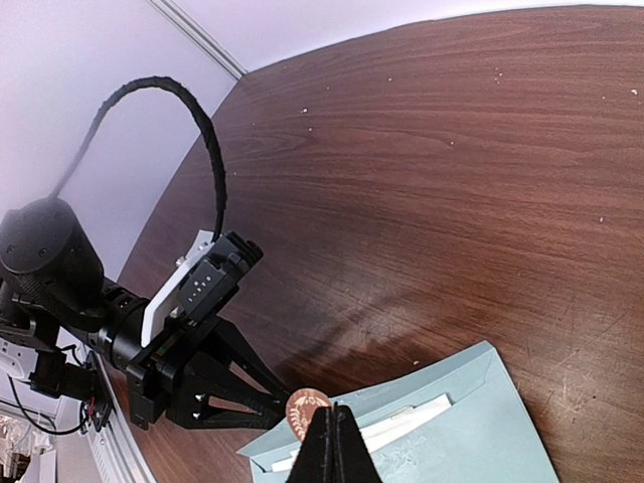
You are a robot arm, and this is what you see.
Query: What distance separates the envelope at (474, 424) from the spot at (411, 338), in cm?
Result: Roughly 7.6 cm.
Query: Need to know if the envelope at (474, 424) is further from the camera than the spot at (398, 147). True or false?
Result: False.
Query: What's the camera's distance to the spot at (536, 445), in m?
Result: It's roughly 0.145 m from the lens.
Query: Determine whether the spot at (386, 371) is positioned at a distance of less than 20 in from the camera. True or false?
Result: True.
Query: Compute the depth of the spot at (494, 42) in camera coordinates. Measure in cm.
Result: The spot at (494, 42) sits about 31.1 cm away.
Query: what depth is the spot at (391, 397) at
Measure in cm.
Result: 20.2 cm.
